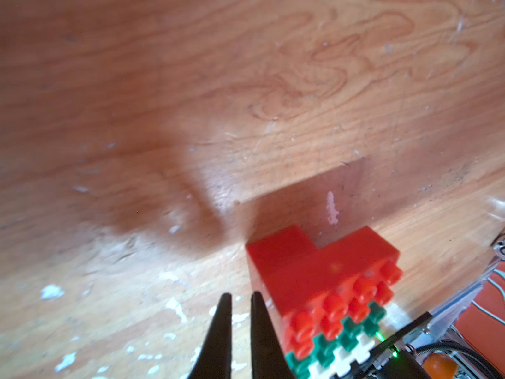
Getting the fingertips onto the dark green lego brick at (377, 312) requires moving 73mm to the right, 21mm down and 10mm forward.
